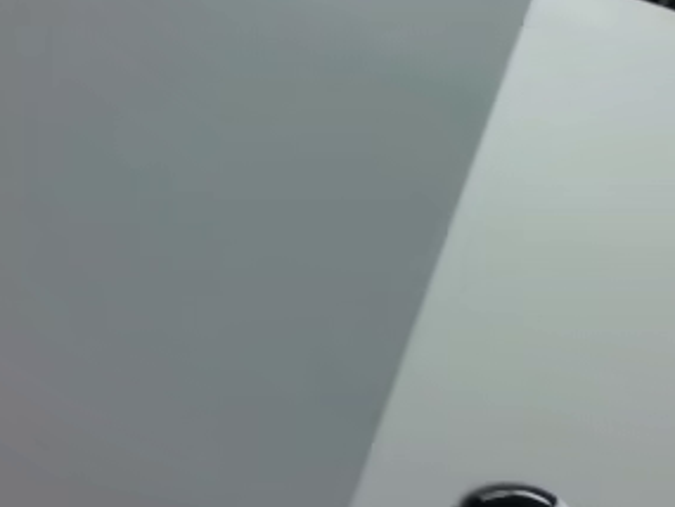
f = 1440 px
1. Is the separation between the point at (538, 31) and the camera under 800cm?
Yes
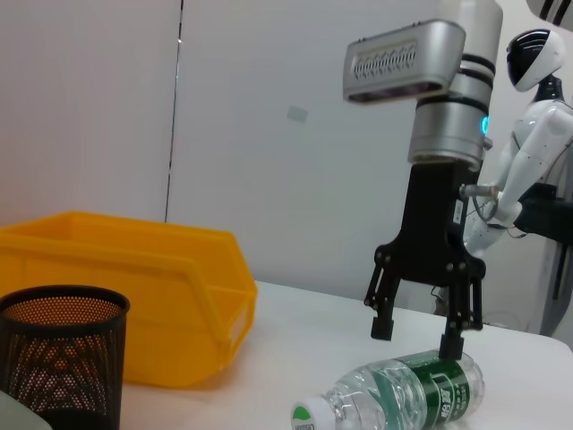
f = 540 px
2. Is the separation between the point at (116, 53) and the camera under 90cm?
Yes
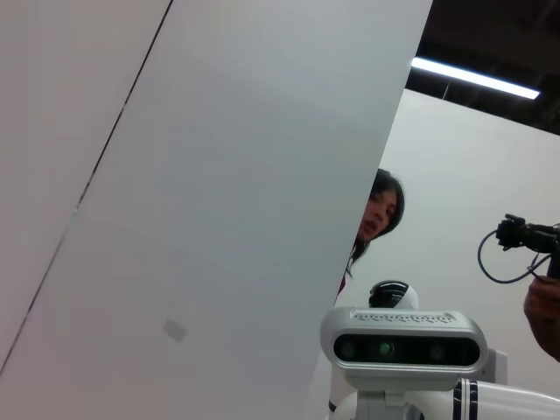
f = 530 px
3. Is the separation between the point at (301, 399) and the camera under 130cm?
Yes
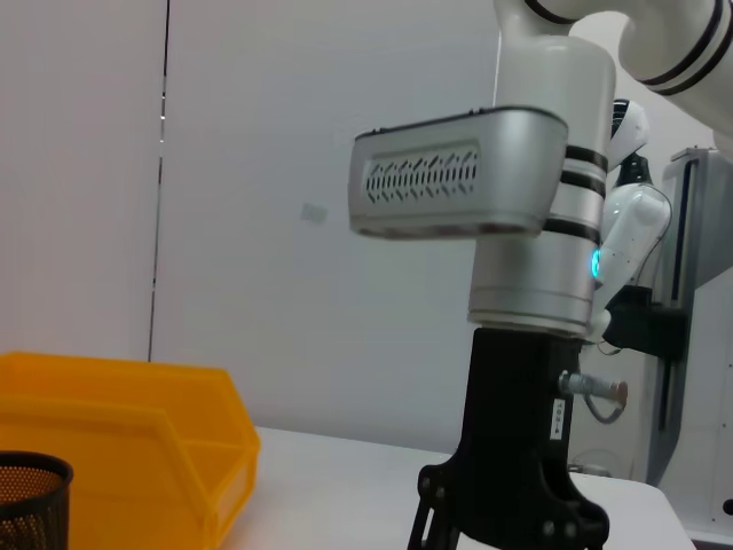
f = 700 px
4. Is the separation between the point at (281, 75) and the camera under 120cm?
Yes
